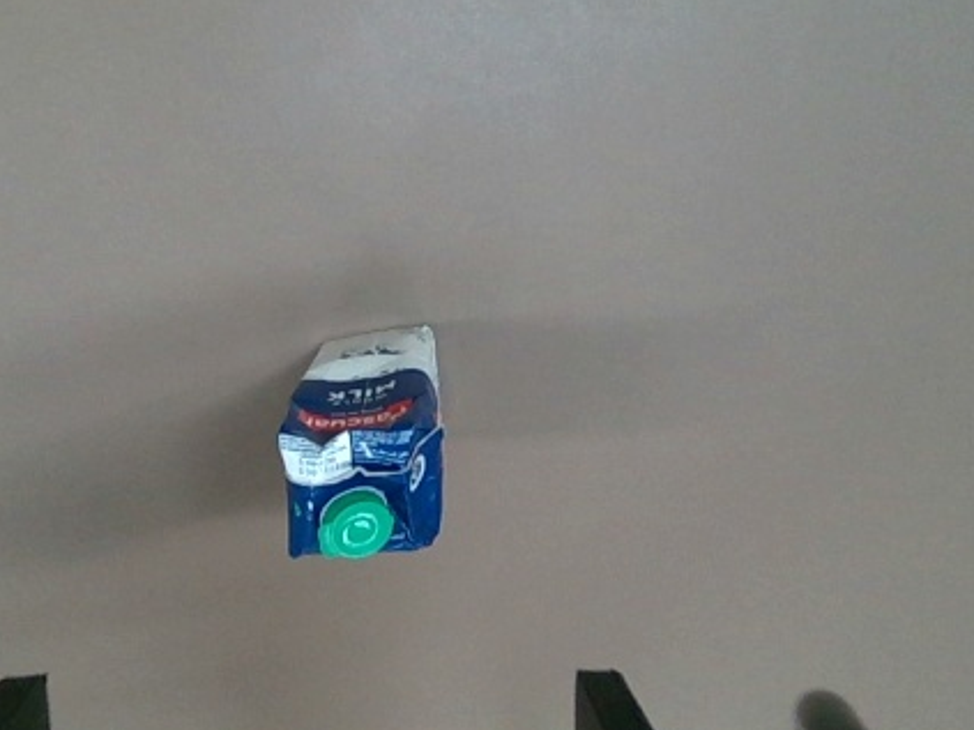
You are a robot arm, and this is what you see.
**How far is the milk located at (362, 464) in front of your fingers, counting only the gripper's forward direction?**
Still 234mm.

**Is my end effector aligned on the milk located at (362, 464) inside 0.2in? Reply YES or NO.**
NO

